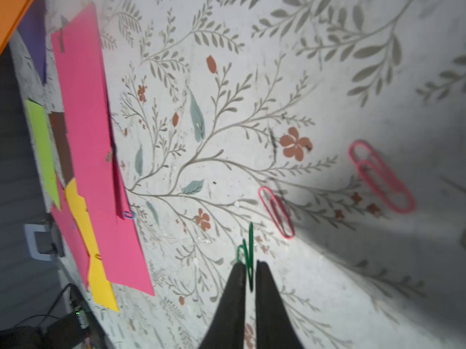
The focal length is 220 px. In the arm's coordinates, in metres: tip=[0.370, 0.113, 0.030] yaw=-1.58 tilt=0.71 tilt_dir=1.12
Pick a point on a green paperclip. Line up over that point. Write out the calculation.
Green paperclip: pixel (248, 245)
Where the gripper would land: (281, 248)
Gap right in the picture: about -0.018 m
Gap up in the picture: about -0.003 m
Picture right, in the arm's axes = (cos(yaw), sin(yaw)) = (cos(-1.58), sin(-1.58)) = (-0.009, -1.000)
Picture up, in the arm's axes = (-sin(yaw), cos(yaw)) = (1.000, -0.009)
Move = gap right * picture right + gap up * picture up = -0.018 * (-0.009, -1.000) + (-0.003) * (1.000, -0.009) = (-0.003, 0.018) m
New position = tip + move = (0.370, 0.113) + (-0.003, 0.018) = (0.367, 0.131) m
Length of the move = sqrt((-0.003)^2 + 0.018^2) = 0.018 m
Lined up before moving (within 0.02 m)? 0.018 < 0.02, so yes
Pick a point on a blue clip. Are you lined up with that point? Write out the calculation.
Blue clip: pixel (128, 214)
Where the gripper would land: (281, 248)
Gap right in the picture: about -0.187 m
Gap up in the picture: about -0.039 m, after correcting for the viewing angle (in raw pixels, the point is above the landing spot)
Picture right, in the arm's axes = (cos(yaw), sin(yaw)) = (cos(-1.58), sin(-1.58)) = (-0.009, -1.000)
Picture up, in the arm's axes = (-sin(yaw), cos(yaw)) = (1.000, -0.009)
Move = gap right * picture right + gap up * picture up = -0.187 * (-0.009, -1.000) + (-0.039) * (1.000, -0.009) = (-0.037, 0.187) m
New position = tip + move = (0.370, 0.113) + (-0.037, 0.187) = (0.333, 0.300) m
Length of the move = sqrt((-0.037)^2 + 0.187^2) = 0.191 m
Lined up (within 0.02 m)? 0.191 >= 0.02, so no
